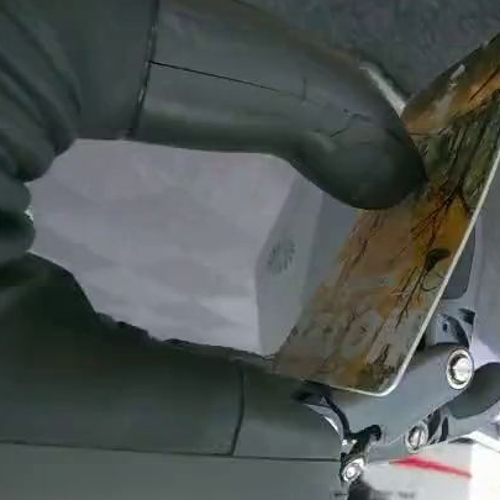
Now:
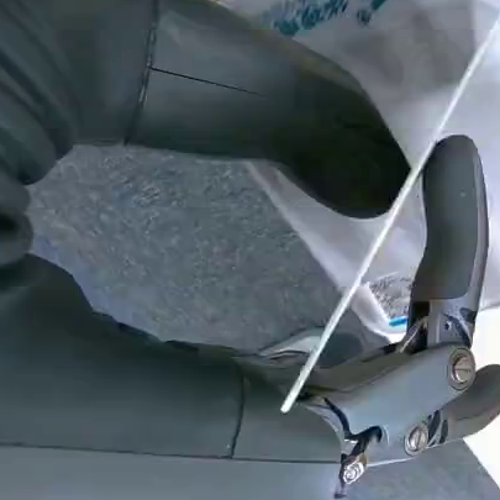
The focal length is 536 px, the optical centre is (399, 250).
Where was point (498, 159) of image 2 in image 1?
out of view
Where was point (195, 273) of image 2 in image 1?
out of view
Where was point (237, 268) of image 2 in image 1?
out of view
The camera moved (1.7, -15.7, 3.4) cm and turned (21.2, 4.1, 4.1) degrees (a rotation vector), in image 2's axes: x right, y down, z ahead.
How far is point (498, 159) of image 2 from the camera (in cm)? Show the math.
In image 1: out of view, so can't triangulate
Estimated depth ≈ 14.8 cm
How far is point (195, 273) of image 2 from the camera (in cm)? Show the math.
In image 1: out of view, so can't triangulate
Estimated depth ≈ 129.6 cm
